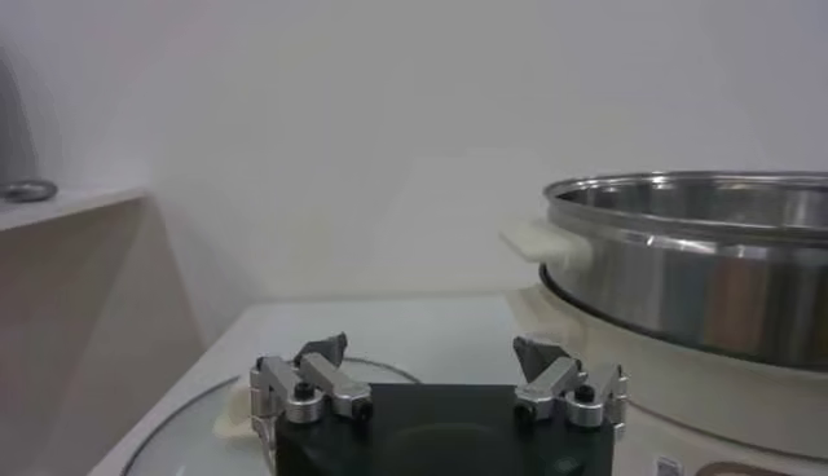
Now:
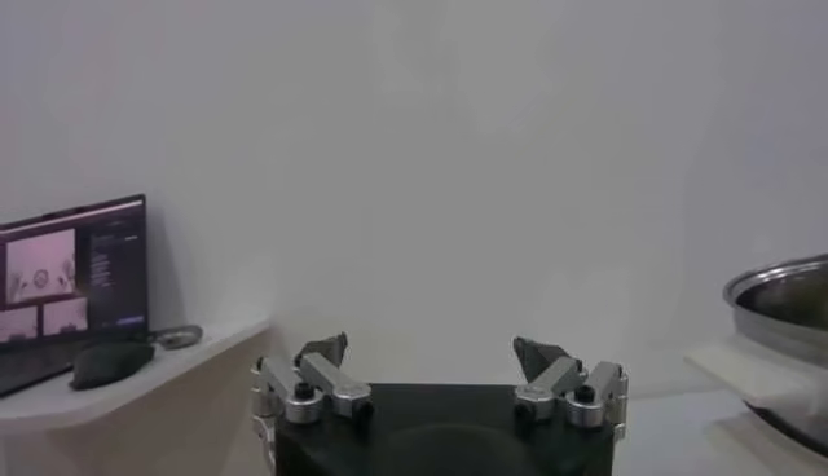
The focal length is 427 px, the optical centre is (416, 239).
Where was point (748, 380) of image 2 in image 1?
[531, 245]
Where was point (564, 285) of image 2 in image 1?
[441, 188]
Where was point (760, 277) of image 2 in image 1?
[578, 184]
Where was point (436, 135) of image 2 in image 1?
[337, 17]
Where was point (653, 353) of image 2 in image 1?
[507, 258]
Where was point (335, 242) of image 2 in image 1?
[220, 117]
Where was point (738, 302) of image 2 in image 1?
[557, 196]
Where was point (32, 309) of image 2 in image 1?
out of view
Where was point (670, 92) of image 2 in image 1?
[563, 17]
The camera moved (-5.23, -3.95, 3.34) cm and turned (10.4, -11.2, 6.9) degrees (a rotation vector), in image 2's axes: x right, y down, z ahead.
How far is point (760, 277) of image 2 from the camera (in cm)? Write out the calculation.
In image 1: (578, 184)
Lens distortion: small
Without the rotation = (578, 184) rotated by (-10.4, 11.2, -6.9) degrees = (676, 234)
Disparity in x = 676 - 760 = -84 px
Pixels from centre = 676 - 416 = 260 px
Depth = (focal length * move right - pixels from centre * move ahead) / disparity = (427 * (-5.23) - 260 * 3.34) / (-84) = (-2233.21 - 868.4) / (-84) = -3101.61 / (-84) = 36.9 cm
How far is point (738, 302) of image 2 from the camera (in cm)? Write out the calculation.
In image 1: (557, 196)
Lens distortion: small
Without the rotation = (557, 196) rotated by (-10.4, 11.2, -6.9) degrees = (654, 250)
Disparity in x = 654 - 738 = -84 px
Pixels from centre = 654 - 416 = 238 px
Depth = (focal length * move right - pixels from centre * move ahead) / disparity = (427 * (-5.23) - 238 * 3.34) / (-84) = (-2233.21 - 794.92) / (-84) = -3028.13 / (-84) = 36.0 cm
